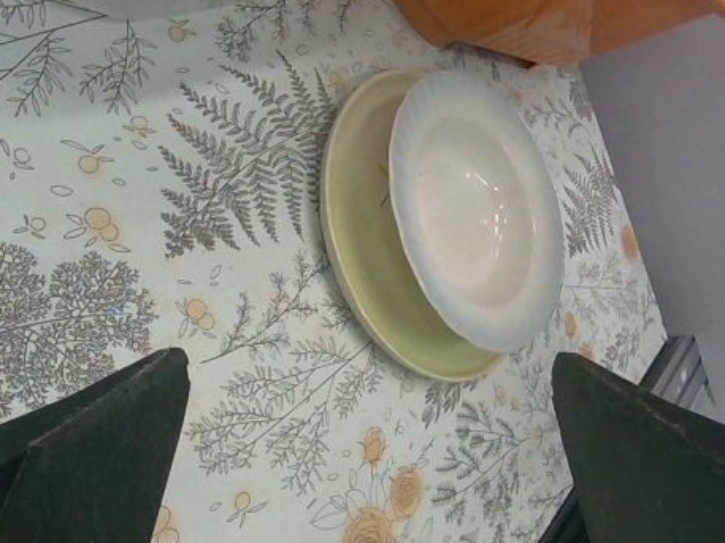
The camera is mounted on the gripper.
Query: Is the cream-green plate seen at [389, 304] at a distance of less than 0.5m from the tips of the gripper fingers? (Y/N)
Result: Y.
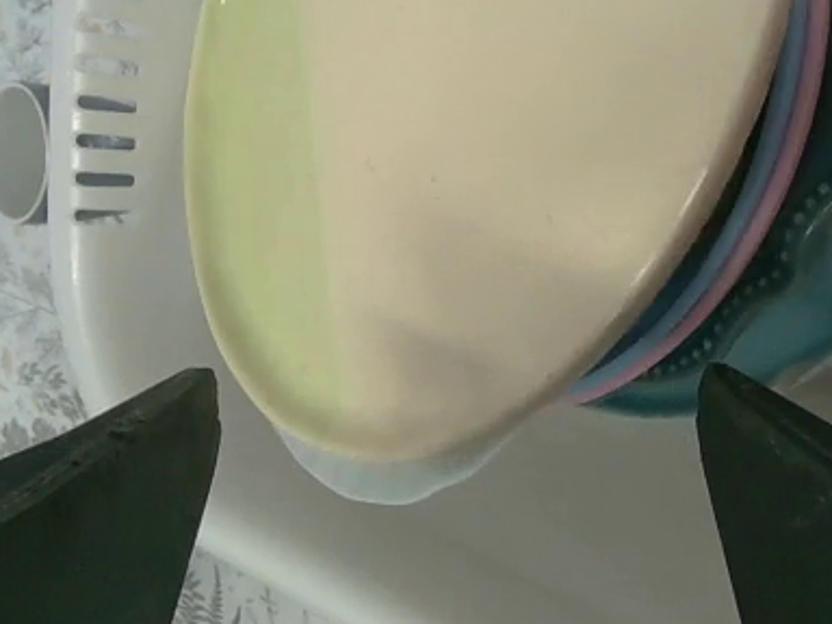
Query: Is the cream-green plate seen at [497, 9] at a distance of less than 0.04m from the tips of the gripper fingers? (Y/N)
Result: N.
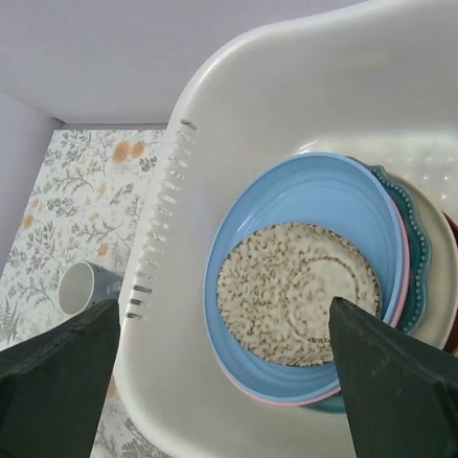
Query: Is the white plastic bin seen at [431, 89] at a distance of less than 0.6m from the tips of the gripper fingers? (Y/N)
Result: Y.
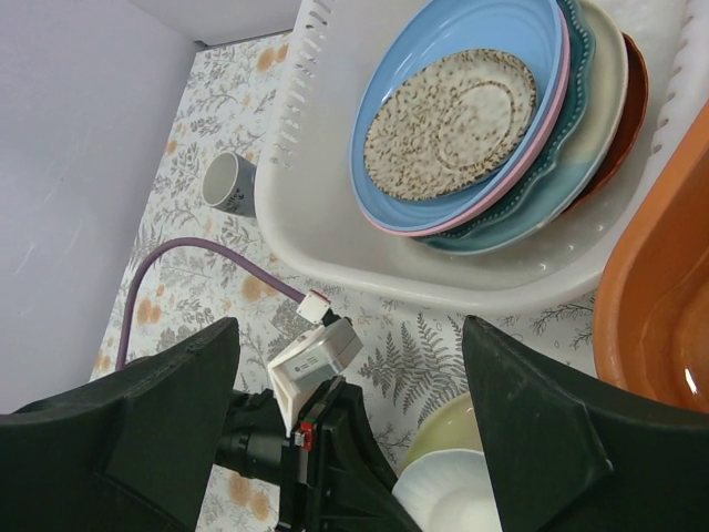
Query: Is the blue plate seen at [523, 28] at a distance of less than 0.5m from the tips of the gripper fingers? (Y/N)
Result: Y.
